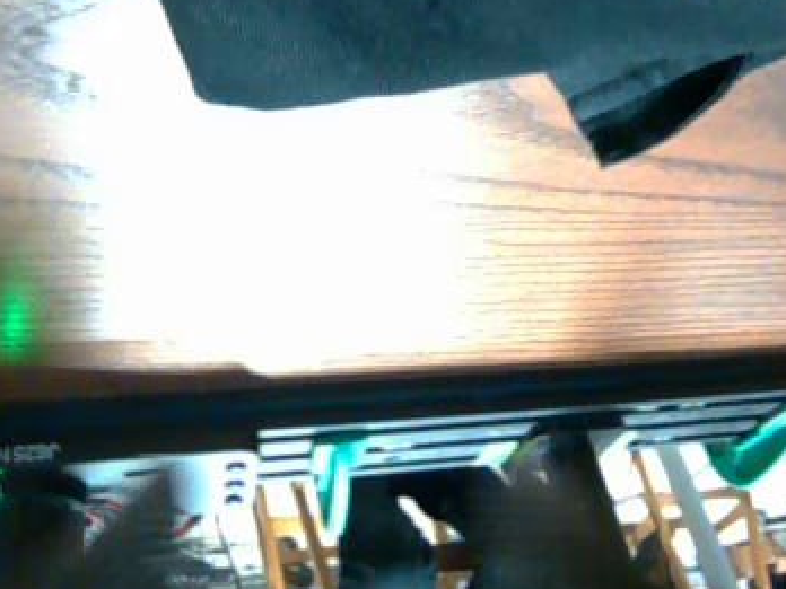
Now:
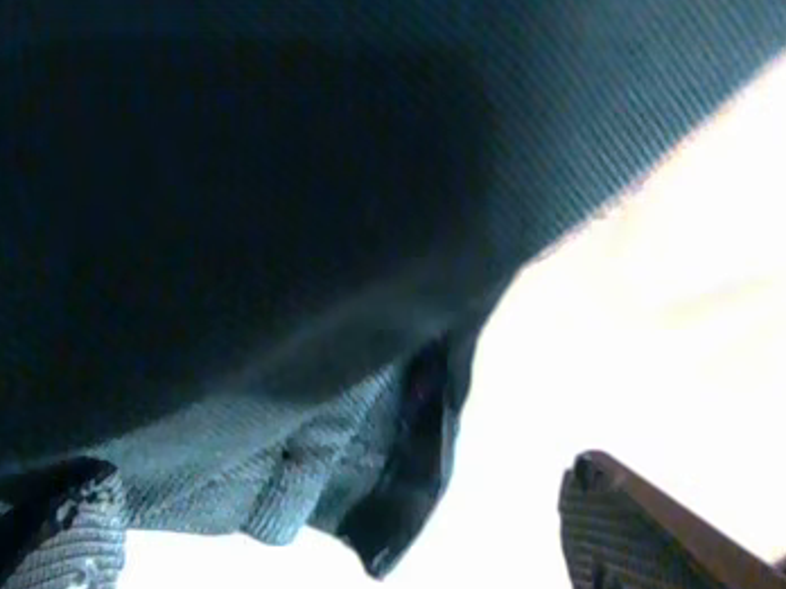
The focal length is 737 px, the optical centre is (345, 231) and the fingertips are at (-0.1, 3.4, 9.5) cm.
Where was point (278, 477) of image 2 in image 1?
[621, 80]
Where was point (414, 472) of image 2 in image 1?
[652, 125]
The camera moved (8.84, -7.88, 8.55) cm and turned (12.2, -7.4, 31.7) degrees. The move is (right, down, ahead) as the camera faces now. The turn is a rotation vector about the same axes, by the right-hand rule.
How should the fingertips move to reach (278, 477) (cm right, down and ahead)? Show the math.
In image 1: (621, 80)
Lens distortion: small
Without the rotation = (621, 80) rotated by (-12.2, 7.4, -31.7) degrees = (635, 80)
Parallax in y = 80 - 477 = -397 px
Pixels from centre = 80 - 231 = -151 px
Depth = (focal length · move down - pixels from centre · move ahead) / parallax = (737 · (-7.88) - (-151) · 8.55) / (-397) = (-5807.56 - (-1291.05)) / (-397) = -4516.51 / (-397) = 11.4 cm
Right of the camera = (x - centre x) · depth / focal length = (278 - 345) · 11.4 / 737 = -1.0 cm
Down from the camera = (y - centre y) · depth / focal length = (477 - 231) · 11.4 / 737 = 3.8 cm
Offset = (right, down, depth) - fingertips = (-1.0, 3.8, 11.4) - (-0.1, 3.4, 9.5) = (-0.9, 0.4, 1.9) cm
Between the fingers? maybe
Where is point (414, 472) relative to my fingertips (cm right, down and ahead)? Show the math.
In image 1: (652, 125)
Lens distortion: small
Without the rotation = (652, 125) rotated by (-12.2, 7.4, -31.7) degrees = (690, 98)
Parallax in y = 98 - 472 = -374 px
Pixels from centre = 98 - 231 = -133 px
Depth = (focal length · move down - pixels from centre · move ahead) / parallax = (737 · (-7.88) - (-133) · 8.55) / (-374) = (-5807.56 - (-1137.15)) / (-374) = -4670.41 / (-374) = 12.5 cm
Right of the camera = (x - centre x) · depth / focal length = (414 - 345) · 12.5 / 737 = 1.2 cm
Down from the camera = (y - centre y) · depth / focal length = (472 - 231) · 12.5 / 737 = 4.1 cm
Offset = (right, down, depth) - fingertips = (1.2, 4.1, 12.5) - (-0.1, 3.4, 9.5) = (1.3, 0.7, 3.0) cm
Between the fingers? no
